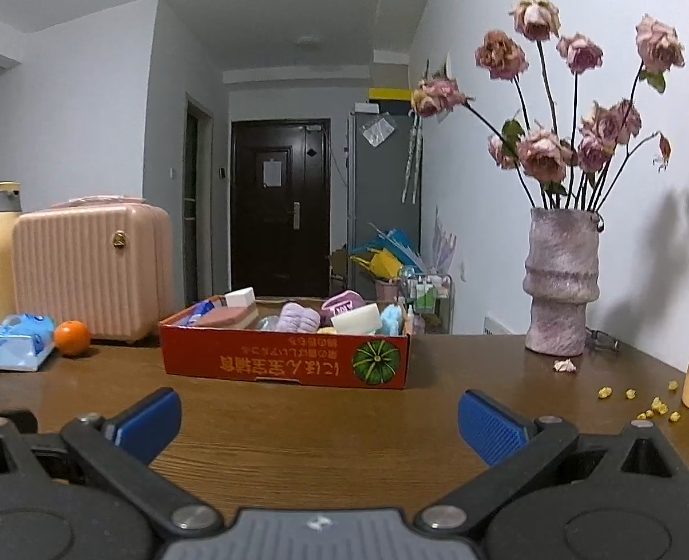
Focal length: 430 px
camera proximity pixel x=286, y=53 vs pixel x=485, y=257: Pixel x=485, y=257
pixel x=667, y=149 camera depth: 0.49 meters
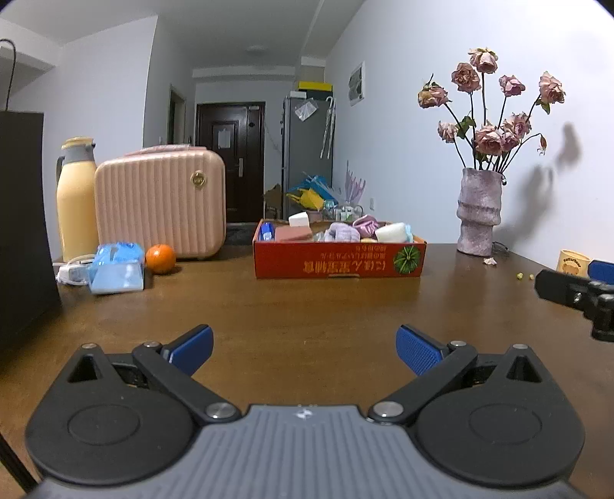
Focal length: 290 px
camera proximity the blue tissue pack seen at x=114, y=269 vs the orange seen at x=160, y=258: The blue tissue pack
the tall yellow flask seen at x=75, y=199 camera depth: 0.50 meters
